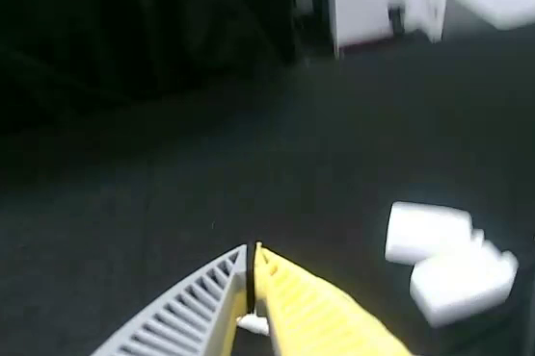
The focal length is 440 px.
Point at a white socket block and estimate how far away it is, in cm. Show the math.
Pixel: (423, 231)
Endpoints: (388, 231), (471, 240)
Size in the image = √((471 − 388)² + (240 − 231)²) = 83 px
Physical size ≈ 4.7 cm
Distance from the camera = focal length × physical size ÷ size in the image = 440 × 4.7 ÷ 83 = 24.9 cm
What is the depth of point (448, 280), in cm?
23.8
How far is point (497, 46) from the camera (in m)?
0.414
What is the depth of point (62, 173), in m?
0.378
